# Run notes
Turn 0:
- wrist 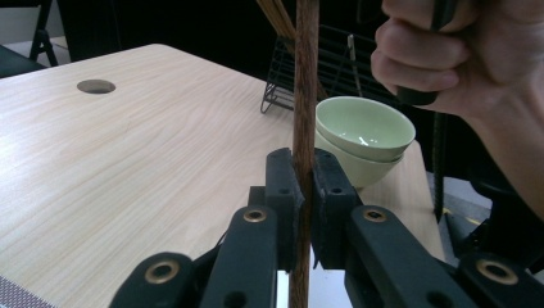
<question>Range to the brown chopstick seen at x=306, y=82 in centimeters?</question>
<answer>roughly 9.2 cm</answer>
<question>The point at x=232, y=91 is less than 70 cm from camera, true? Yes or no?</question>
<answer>yes</answer>
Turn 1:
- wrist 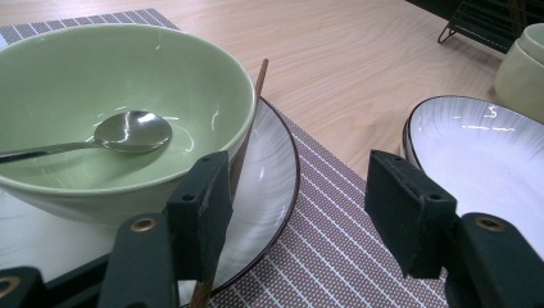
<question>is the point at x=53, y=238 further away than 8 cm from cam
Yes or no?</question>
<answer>yes</answer>
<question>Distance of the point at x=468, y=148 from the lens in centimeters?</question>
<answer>roughly 25.2 cm</answer>
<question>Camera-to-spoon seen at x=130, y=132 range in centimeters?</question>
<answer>roughly 16.8 cm</answer>
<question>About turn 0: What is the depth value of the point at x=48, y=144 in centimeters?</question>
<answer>roughly 29.7 cm</answer>
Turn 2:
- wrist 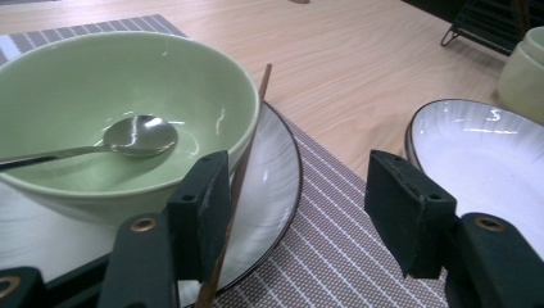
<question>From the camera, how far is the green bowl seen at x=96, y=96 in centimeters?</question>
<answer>roughly 16.7 cm</answer>
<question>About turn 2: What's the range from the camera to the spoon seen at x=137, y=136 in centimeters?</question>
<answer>roughly 17.3 cm</answer>
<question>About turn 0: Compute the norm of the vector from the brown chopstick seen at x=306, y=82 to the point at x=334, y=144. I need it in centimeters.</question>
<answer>roughly 22.8 cm</answer>
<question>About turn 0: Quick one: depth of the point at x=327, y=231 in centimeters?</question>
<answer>roughly 8.0 cm</answer>
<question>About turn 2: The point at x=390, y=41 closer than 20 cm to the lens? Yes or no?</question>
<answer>no</answer>
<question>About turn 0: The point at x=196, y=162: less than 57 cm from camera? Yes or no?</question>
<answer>yes</answer>
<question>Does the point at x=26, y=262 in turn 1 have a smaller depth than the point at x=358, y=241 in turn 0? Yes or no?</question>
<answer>no</answer>
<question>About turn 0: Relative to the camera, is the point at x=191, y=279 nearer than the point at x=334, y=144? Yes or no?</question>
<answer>yes</answer>
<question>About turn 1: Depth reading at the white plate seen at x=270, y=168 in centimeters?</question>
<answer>roughly 18.5 cm</answer>
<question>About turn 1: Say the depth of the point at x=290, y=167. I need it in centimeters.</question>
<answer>roughly 17.4 cm</answer>
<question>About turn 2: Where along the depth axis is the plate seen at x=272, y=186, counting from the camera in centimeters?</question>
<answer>roughly 18.2 cm</answer>
